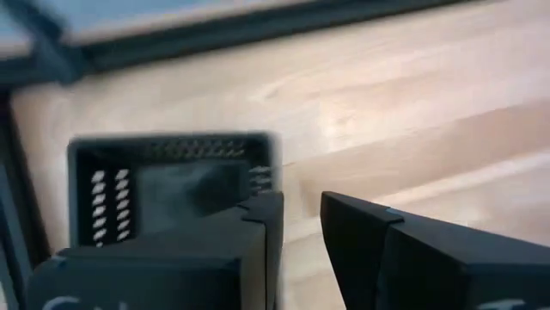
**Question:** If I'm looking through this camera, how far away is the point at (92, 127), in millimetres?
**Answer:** 210 millimetres.

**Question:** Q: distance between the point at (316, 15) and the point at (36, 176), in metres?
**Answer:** I'd say 0.255 metres.

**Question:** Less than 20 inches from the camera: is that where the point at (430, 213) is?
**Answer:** yes

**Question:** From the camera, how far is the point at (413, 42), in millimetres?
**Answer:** 264 millimetres or so.

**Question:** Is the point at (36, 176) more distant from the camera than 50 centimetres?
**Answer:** no

